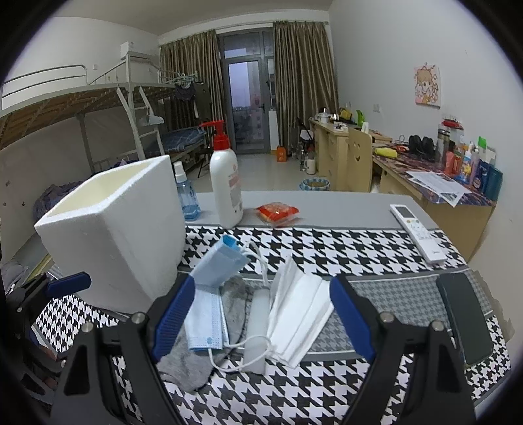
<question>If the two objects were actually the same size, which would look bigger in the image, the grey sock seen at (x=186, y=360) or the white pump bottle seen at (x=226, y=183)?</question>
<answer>The grey sock.</answer>
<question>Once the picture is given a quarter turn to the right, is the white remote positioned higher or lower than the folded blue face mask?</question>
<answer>Lower.</answer>
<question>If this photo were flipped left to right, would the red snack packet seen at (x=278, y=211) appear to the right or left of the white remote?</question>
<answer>Right.</answer>
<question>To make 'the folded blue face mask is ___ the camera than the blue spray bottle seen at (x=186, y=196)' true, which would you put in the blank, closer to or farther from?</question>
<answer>Closer to.</answer>
